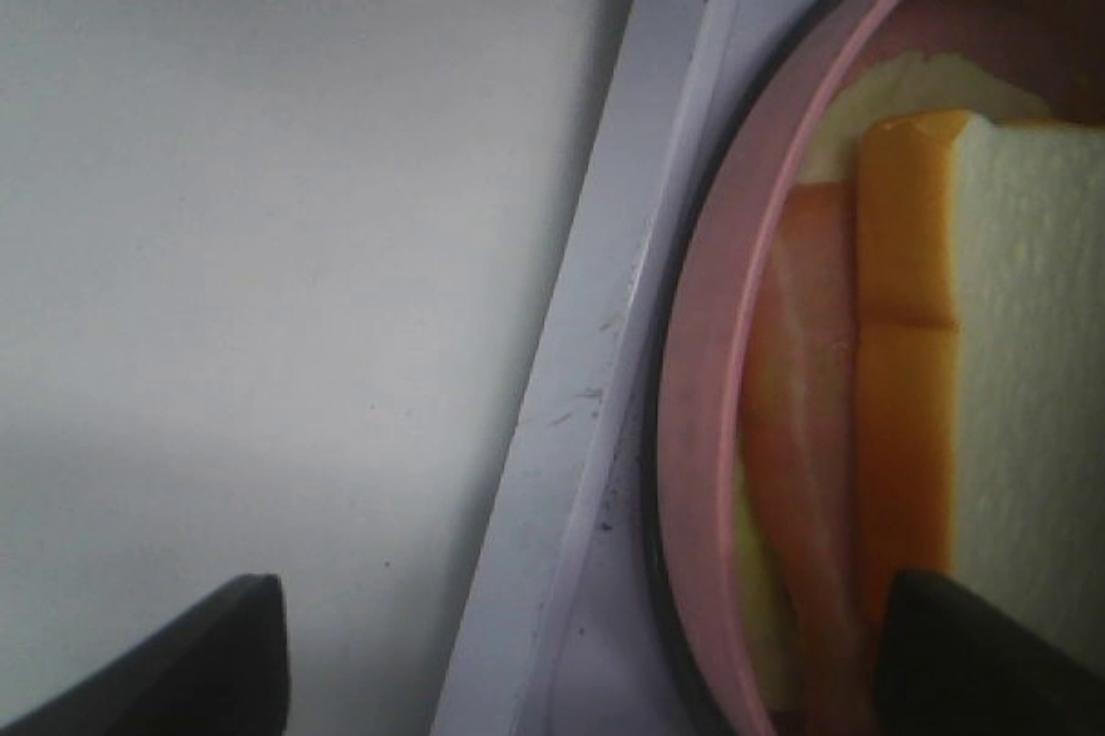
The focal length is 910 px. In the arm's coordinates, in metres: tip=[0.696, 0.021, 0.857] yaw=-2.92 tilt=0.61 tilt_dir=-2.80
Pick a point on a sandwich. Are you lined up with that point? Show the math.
Sandwich: pixel (1041, 366)
Spot straight below the gripper: (295, 421)
Gap right in the image ≈ 0.132 m
Gap up in the image ≈ 0.015 m
Image right, in the arm's axes = (cos(yaw), sin(yaw)) = (cos(-2.92), sin(-2.92)) = (-0.976, -0.220)
Image up, in the arm's axes = (-sin(yaw), cos(yaw)) = (0.220, -0.976)
Move = gap right * image right + gap up * image up = 0.132 * (-0.976, -0.220) + 0.015 * (0.220, -0.976) = (-0.126, -0.044) m
Target = tip + move = (0.696, 0.021) + (-0.126, -0.044) = (0.570, -0.023) m
Distance to move = sqrt((-0.126)^2 + (-0.044)^2) = 0.133 m
Lined up (within 0.02 m)? 0.133 >= 0.02, so no
